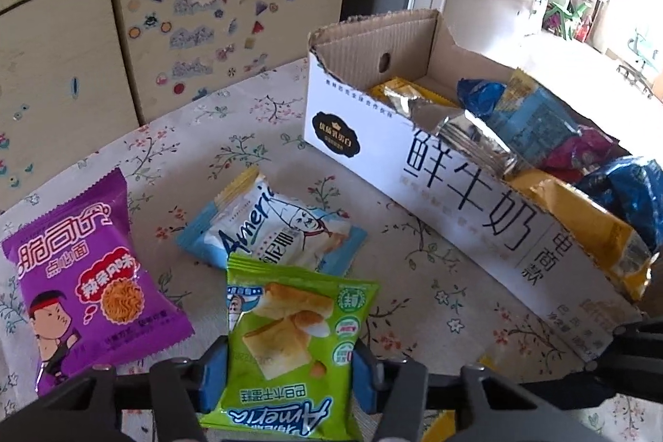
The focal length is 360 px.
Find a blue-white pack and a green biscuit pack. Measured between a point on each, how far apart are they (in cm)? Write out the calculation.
Blue-white pack: pixel (280, 226), depth ≈ 19.9 cm
Green biscuit pack: pixel (289, 336), depth ≈ 14.2 cm
Offset across the image ≈ 5.0 cm
Depth offset = 19.9 - 14.2 = 5.7 cm
Straight-line distance = √(offset across the image² + depth offset²) = √(5.0² + 5.7²) = 7.6 cm
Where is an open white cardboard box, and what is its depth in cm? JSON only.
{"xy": [460, 178], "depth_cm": 17.3}
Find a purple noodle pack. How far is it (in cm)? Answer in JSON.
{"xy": [89, 284], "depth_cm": 15.5}
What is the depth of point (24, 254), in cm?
15.7
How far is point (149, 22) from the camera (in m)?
0.215
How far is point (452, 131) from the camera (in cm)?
16.5
